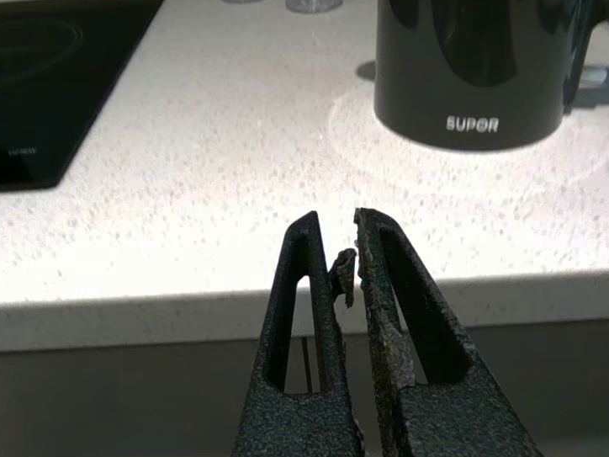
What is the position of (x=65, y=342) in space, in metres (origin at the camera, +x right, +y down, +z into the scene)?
(-0.133, 0.064, 0.298)

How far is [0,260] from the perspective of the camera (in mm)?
300

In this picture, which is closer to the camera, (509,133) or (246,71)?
(509,133)

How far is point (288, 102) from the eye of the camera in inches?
16.69

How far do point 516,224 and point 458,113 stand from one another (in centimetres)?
8.3

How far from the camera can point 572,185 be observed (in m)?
0.323

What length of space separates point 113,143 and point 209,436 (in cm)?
22.0

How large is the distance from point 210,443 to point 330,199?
0.200 metres

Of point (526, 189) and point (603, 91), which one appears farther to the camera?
point (603, 91)

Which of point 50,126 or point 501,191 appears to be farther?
point 50,126

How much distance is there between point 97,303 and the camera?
0.279 m

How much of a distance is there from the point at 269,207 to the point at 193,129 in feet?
0.376

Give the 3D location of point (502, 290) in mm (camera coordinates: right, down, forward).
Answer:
(103, 32, 277)

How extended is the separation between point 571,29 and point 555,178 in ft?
0.287

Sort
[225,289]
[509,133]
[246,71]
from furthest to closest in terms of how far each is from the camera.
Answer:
[246,71], [509,133], [225,289]

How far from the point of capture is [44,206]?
33.5 cm

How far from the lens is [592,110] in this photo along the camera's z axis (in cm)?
38.7

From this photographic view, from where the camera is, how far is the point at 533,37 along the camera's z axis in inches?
12.16

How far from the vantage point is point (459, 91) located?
13.02 inches

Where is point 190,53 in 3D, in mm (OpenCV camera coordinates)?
(-106, -162, 505)

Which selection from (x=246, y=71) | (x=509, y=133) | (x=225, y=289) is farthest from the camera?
(x=246, y=71)

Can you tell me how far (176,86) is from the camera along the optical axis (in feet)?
1.491

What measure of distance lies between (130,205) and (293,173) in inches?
4.05
